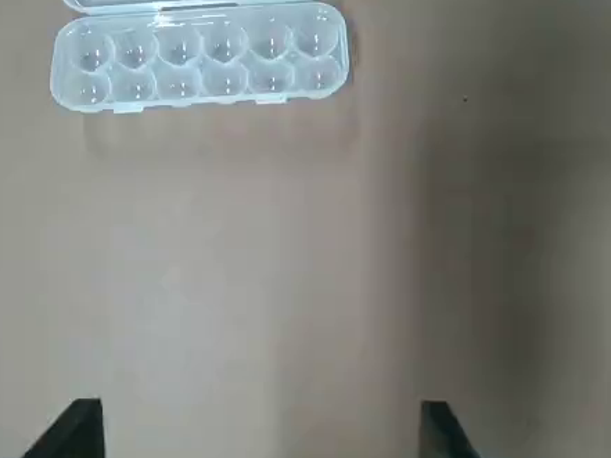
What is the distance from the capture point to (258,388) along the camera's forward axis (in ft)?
2.080

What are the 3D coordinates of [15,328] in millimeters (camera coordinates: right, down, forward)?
(-344, 118, 625)

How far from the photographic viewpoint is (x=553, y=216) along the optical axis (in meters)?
0.617

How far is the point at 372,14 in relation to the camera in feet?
1.945

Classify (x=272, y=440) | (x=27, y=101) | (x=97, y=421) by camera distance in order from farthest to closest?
(x=272, y=440)
(x=27, y=101)
(x=97, y=421)

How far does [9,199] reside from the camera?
0.609 meters

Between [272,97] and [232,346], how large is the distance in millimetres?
288

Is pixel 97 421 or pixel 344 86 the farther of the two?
pixel 344 86

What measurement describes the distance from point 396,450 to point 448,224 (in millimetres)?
277

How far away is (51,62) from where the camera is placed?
59.4 cm

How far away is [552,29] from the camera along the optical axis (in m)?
0.596

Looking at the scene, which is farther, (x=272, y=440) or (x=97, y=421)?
(x=272, y=440)

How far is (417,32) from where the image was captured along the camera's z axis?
0.595 m

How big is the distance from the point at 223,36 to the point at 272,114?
0.098m

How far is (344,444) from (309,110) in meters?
0.396

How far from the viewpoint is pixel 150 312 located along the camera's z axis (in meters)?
0.624

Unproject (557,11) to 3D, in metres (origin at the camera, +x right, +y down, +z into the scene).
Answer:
(0.276, -0.239, 0.594)

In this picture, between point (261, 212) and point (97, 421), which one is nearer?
point (97, 421)

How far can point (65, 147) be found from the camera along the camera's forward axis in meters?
0.603

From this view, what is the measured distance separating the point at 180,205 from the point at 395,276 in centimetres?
25.9

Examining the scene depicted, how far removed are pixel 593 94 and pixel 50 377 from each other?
0.707 m

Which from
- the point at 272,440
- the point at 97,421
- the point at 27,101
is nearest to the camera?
the point at 97,421

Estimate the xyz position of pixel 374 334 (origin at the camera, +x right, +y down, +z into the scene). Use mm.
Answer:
(80, 123, 629)
